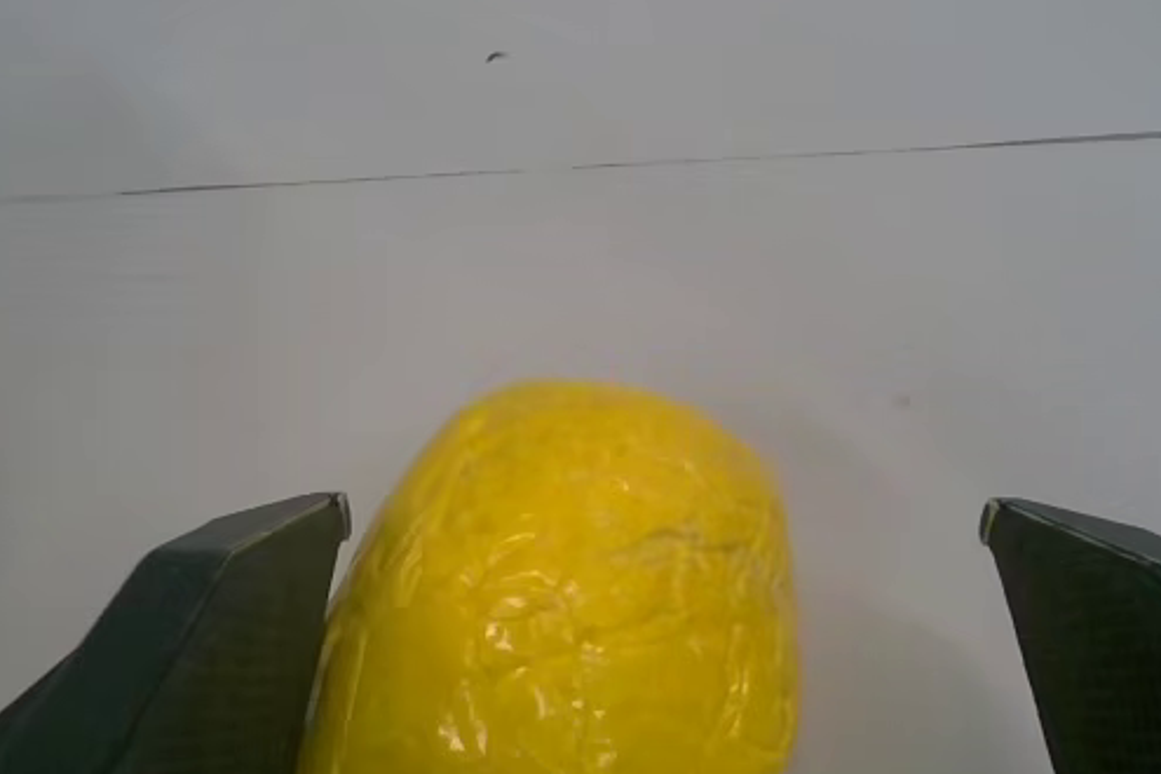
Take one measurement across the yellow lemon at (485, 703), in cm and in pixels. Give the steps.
Physical size ≈ 4.2 cm
Endpoints: (326, 668), (780, 770)
Apparent size = √((780 - 326)² + (770 - 668)²) = 465 px
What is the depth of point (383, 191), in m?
0.181
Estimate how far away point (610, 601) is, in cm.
7.8
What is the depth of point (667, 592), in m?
0.081
